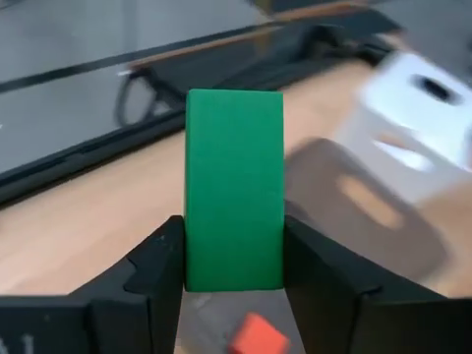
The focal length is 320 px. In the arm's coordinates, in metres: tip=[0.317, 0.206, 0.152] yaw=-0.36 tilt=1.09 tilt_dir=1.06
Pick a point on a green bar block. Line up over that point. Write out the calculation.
Green bar block: pixel (233, 187)
Going straight down, the gripper lands at: (228, 235)
Error right in the image ≈ -0.007 m
Error up in the image ≈ 0.002 m
Image right, in the arm's axes = (cos(yaw), sin(yaw)) = (cos(-0.36), sin(-0.36)) = (0.936, -0.352)
Image up, in the arm's axes = (-sin(yaw), cos(yaw)) = (0.352, 0.936)
Move = error right × image right + error up × image up = -0.007 × (0.936, -0.352) + 0.002 × (0.352, 0.936) = (-0.006, 0.004) m
Target = tip + move = (0.317, 0.206) + (-0.006, 0.004) = (0.311, 0.210) m
Length of the move = √((-0.006)² + 0.004²) = 0.007 m
Lined up before moving (within 0.02 m)? 0.007 < 0.02, so yes
